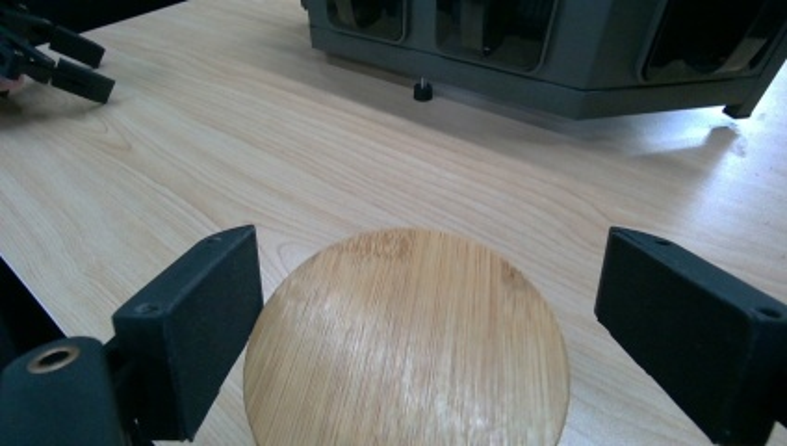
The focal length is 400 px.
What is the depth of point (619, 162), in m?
0.270
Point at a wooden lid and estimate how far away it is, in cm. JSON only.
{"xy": [405, 354], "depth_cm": 8.7}
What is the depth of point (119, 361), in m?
0.064
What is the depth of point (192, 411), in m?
0.069
